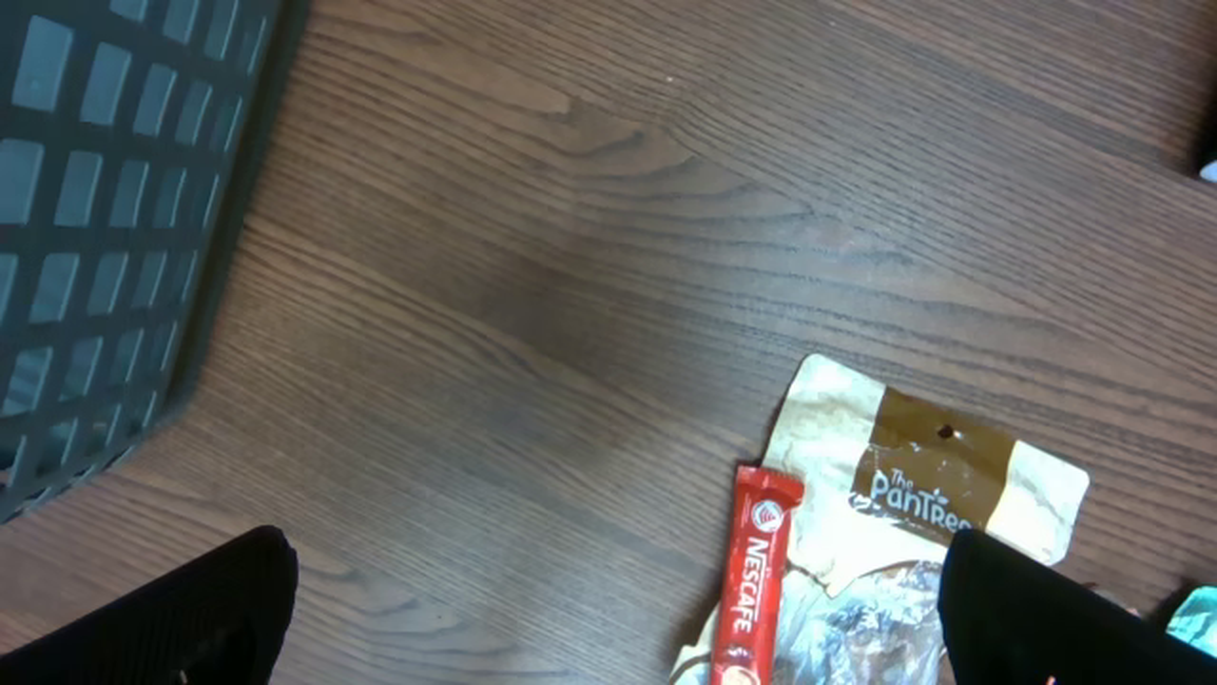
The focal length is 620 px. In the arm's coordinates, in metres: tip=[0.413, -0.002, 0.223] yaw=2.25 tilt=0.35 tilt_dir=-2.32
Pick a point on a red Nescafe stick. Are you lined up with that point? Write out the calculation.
Red Nescafe stick: at (767, 491)
Where the gripper would land: (633, 361)
Gap right in the image ≈ 0.068 m
Gap up in the image ≈ -0.062 m
Image right, in the arm's axes = (cos(yaw), sin(yaw)) = (cos(2.25), sin(2.25)) = (-0.628, 0.778)
Image up, in the arm's axes = (-sin(yaw), cos(yaw)) = (-0.778, -0.628)
Move = gap right * image right + gap up * image up = 0.068 * (-0.628, 0.778) + (-0.062) * (-0.778, -0.628) = (0.006, 0.092) m
Goal = tip + move = (0.413, -0.002) + (0.006, 0.092) = (0.419, 0.090) m
Distance to move = sqrt(0.006^2 + 0.092^2) = 0.092 m
Lined up (within 0.02 m)? 0.092 >= 0.02, so no
